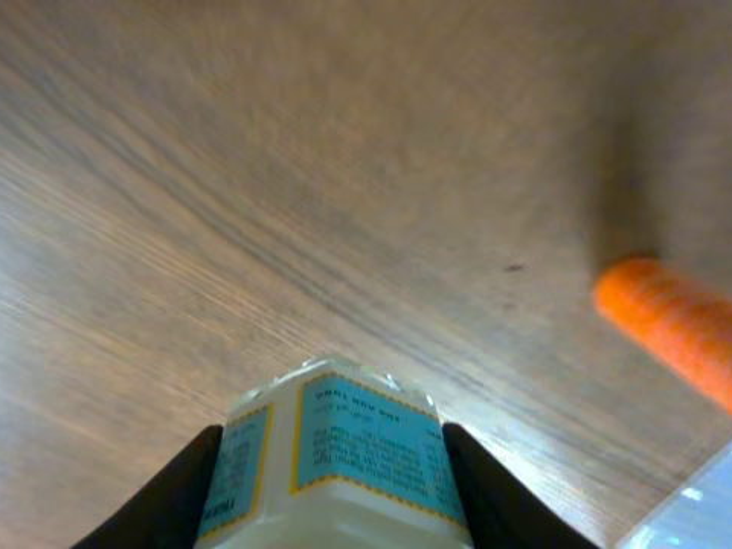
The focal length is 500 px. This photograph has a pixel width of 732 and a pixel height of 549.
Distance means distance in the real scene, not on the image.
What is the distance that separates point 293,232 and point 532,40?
0.354 feet

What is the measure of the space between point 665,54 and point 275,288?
165 millimetres

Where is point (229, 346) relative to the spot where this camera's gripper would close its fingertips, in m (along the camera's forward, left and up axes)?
(0.106, 0.050, 0.004)

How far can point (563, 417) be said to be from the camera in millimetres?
229

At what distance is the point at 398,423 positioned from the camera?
8.1 centimetres

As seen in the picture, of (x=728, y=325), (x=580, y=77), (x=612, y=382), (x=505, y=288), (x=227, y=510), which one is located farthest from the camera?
(x=612, y=382)

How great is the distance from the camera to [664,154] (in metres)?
0.192

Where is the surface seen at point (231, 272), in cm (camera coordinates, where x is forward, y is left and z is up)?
(19.0, 5.3, 0.1)

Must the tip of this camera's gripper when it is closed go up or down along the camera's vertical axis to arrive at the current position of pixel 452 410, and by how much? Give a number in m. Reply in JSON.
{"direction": "down", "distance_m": 0.027}

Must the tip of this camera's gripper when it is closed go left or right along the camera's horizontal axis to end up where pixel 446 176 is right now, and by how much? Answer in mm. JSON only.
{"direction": "right", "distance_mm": 36}

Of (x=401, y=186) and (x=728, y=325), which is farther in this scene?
(x=401, y=186)

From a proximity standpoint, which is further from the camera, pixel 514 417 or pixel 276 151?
pixel 514 417

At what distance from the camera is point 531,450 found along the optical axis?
234mm

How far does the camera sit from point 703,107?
18.7 centimetres

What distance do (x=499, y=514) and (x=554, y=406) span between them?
17.9cm

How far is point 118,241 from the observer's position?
0.597 feet

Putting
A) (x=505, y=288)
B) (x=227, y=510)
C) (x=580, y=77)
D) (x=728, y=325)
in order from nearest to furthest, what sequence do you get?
(x=227, y=510) < (x=728, y=325) < (x=580, y=77) < (x=505, y=288)

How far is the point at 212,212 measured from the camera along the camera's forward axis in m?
0.182

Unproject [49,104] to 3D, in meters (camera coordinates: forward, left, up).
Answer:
(0.164, 0.109, 0.059)

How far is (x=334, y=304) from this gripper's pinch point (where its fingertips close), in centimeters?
10.7

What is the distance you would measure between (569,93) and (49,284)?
0.207 metres

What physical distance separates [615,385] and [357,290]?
12.5 cm

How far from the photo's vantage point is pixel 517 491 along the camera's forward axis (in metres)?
0.069

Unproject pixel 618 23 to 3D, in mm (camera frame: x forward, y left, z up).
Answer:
(174, -87, 86)

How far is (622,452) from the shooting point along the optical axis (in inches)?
9.42

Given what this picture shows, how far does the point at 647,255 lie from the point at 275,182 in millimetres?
151

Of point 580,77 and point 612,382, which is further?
point 612,382
